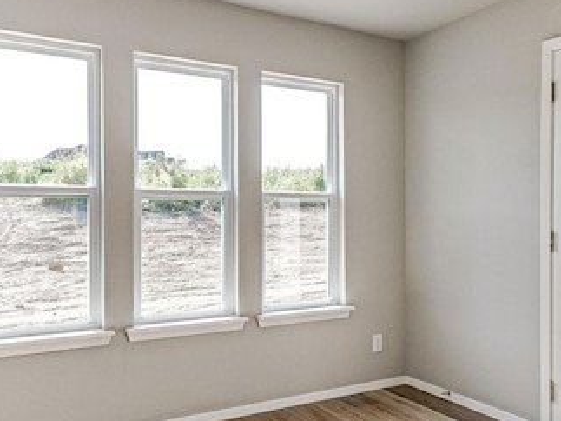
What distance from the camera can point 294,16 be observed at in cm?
385

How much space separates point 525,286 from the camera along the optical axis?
3.22 m

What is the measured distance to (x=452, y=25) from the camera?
382 centimetres

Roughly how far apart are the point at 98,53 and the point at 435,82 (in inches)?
85.9

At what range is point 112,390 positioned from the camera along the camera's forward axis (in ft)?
10.8

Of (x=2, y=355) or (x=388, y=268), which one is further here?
(x=388, y=268)

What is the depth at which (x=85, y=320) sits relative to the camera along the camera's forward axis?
10.9 feet

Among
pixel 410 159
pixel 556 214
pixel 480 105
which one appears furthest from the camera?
pixel 410 159

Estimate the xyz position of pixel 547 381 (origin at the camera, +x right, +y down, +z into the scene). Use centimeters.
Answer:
(150, 96, 304)

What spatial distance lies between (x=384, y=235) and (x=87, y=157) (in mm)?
2083

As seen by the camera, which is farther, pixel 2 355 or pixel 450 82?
pixel 450 82

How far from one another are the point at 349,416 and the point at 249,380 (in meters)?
0.68

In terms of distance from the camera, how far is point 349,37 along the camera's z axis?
4.08 meters

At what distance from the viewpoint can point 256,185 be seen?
12.2ft

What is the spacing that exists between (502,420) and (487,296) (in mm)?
753

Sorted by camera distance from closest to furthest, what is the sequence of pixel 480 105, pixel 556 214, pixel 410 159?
pixel 556 214, pixel 480 105, pixel 410 159

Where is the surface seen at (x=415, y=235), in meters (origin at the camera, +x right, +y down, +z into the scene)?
(1.01, 0.19, 4.16)

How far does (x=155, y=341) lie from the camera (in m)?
3.42

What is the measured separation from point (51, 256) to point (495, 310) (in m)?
2.59

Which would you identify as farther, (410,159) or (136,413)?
(410,159)

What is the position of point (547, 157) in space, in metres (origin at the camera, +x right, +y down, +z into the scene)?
(1.50, -0.30, 3.07)

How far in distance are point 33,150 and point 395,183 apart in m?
2.39

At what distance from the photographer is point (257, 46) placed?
375 cm
